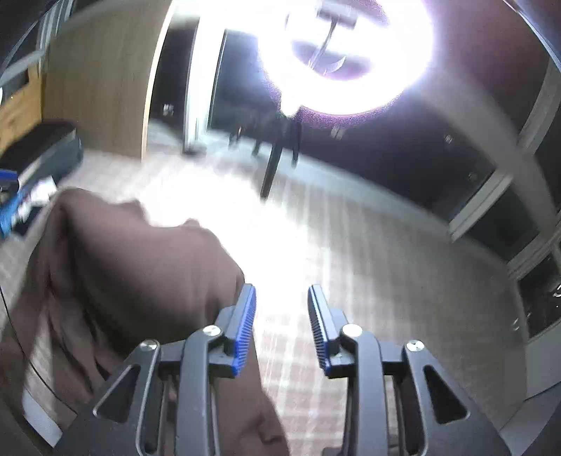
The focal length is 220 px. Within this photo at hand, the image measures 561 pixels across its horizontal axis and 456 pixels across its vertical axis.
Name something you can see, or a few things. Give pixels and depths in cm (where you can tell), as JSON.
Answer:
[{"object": "dark case", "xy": [46, 147]}, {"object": "bright round lamp", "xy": [351, 56], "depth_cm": 24.8}]

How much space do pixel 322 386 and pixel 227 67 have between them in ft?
1.952

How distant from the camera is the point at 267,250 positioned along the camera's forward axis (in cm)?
38.8

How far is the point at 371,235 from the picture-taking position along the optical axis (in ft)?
1.610

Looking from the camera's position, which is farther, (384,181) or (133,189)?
(384,181)

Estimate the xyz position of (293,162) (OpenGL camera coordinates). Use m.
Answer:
(0.034, 0.168, -0.497)

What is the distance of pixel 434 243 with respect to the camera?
563 mm

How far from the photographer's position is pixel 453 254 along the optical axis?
56.3cm

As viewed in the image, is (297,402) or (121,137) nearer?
(297,402)

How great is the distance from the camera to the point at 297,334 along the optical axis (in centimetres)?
30.6

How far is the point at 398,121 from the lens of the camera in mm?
370

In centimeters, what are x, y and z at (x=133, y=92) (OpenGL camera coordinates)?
(-27.0, 25.9, -26.4)

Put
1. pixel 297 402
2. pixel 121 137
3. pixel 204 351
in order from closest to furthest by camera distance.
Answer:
pixel 204 351
pixel 297 402
pixel 121 137

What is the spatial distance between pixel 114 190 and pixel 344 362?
0.502 m

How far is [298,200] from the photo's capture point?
1.619 feet

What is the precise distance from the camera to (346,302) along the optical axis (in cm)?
36.3

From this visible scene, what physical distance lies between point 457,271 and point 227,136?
2.582 ft

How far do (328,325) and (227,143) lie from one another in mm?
506
